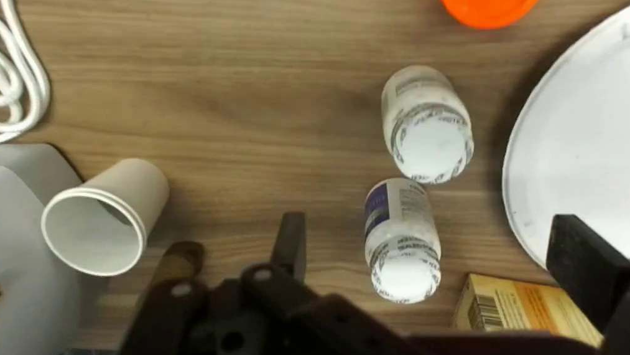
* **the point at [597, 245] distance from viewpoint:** 0.127 metres
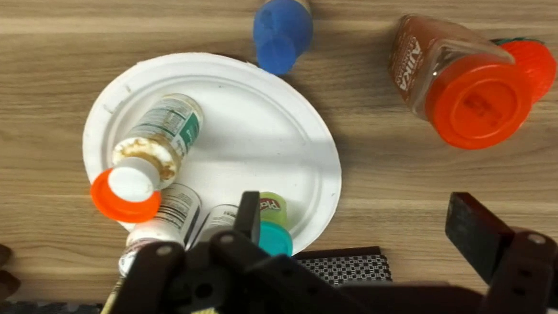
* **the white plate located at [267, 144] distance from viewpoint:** 0.301 metres
